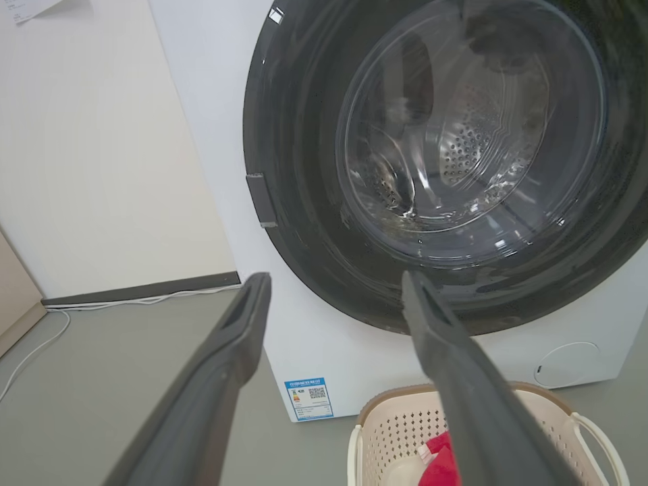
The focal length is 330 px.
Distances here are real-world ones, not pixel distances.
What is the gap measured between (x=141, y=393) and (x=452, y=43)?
0.937 m

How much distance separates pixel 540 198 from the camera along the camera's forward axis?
427mm

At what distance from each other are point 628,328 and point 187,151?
1.093 meters

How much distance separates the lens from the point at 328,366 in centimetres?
54.7

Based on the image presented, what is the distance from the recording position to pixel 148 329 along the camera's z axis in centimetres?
104.8

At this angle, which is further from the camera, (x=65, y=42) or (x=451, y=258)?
(x=65, y=42)

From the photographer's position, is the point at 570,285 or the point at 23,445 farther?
the point at 23,445

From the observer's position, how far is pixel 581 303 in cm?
47.8

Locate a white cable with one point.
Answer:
[11, 379]

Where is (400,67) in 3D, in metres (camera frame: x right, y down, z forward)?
(0.085, -0.194, 0.365)

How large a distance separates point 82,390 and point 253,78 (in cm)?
92.1

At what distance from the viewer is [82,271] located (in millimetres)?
1209

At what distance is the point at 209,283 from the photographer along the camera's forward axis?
4.001ft

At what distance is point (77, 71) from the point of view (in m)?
0.896

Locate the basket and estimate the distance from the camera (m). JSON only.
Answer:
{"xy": [397, 426], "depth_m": 0.511}

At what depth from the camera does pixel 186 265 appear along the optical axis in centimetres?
118.4

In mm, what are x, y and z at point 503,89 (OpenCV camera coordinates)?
(215, -184, 387)

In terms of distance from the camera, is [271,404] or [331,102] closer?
[331,102]

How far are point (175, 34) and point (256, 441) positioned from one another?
65.8cm
